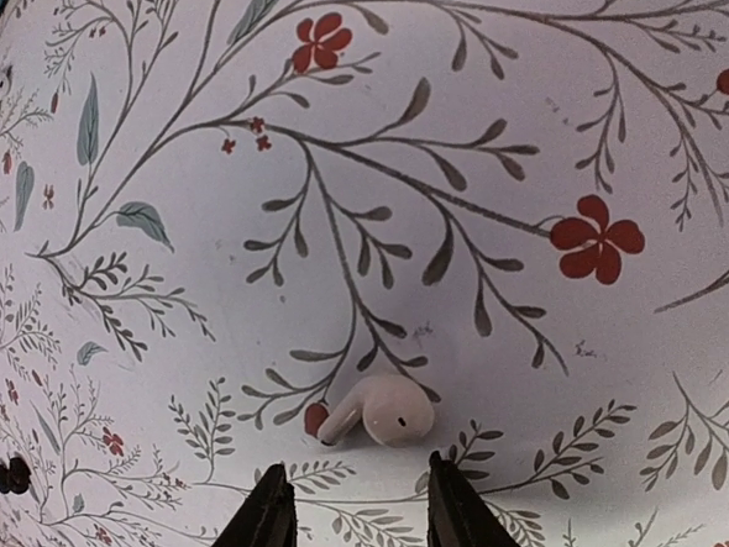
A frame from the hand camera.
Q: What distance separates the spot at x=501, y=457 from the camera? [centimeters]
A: 9.0 cm
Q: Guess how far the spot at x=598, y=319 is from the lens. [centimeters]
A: 7.9 cm
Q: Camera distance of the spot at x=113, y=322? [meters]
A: 0.127 m
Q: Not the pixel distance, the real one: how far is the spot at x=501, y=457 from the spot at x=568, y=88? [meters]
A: 0.083 m
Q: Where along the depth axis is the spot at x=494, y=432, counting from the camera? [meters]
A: 0.090 m
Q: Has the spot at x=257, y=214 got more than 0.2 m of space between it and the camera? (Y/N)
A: N
